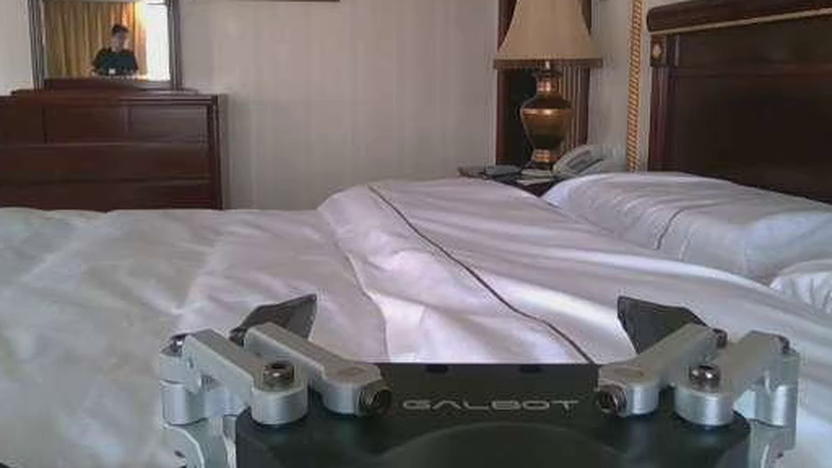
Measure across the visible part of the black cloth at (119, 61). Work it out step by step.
True span ~ 20.7 cm
Edges: (93, 61), (135, 61)
Span in pixels = 135 - 93 = 42 px
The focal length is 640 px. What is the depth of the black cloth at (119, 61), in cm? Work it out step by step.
Distance = focal length * true span / span in pixels = 640 * 20.7 / 42 = 315.4 cm
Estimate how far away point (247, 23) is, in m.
3.439
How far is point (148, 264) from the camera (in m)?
1.127
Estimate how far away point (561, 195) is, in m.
1.830
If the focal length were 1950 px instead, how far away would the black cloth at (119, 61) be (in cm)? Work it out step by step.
Distance = focal length * true span / span in pixels = 1950 * 20.7 / 42 = 961.1 cm
